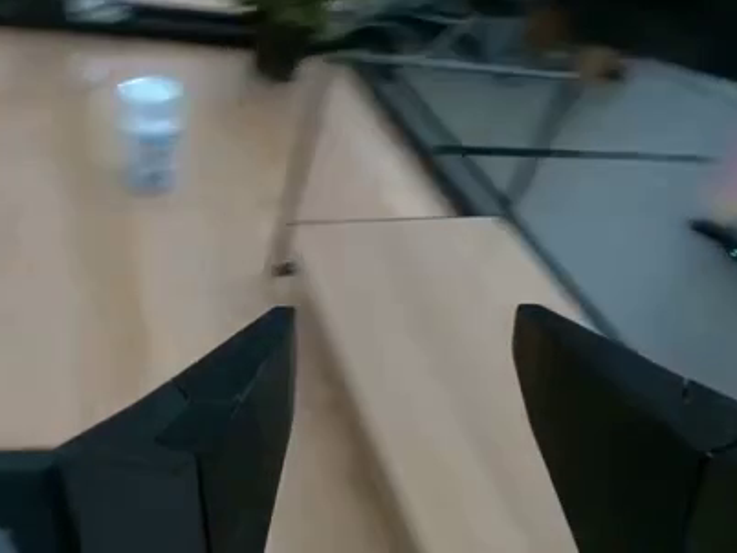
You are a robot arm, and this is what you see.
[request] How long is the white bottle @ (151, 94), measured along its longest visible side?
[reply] 3.7in
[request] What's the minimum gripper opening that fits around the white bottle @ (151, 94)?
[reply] 1.7in
